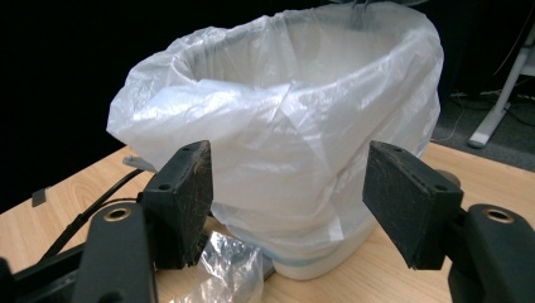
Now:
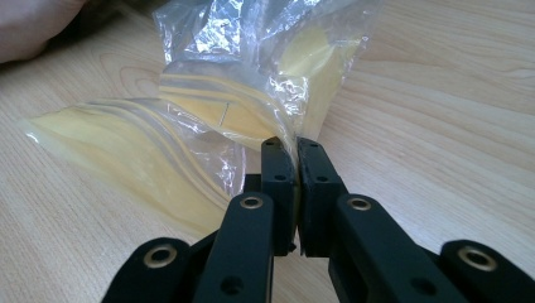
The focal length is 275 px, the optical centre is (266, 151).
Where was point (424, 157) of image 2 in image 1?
out of view
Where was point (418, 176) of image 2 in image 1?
out of view
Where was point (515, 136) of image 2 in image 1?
out of view
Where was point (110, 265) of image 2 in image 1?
out of view
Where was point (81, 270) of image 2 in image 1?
out of view
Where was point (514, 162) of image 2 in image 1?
out of view
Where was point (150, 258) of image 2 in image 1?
on the gripper
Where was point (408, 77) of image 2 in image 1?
out of view
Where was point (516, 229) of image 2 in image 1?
out of view
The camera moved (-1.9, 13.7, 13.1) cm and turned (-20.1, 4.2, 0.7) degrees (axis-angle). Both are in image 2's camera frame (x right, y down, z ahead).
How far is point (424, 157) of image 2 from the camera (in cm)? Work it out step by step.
Match in image 1: out of view, so can't triangulate
Estimated depth ≈ 14.5 cm
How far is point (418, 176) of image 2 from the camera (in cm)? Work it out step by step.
Match in image 1: out of view, so can't triangulate
Estimated depth ≈ 14.0 cm
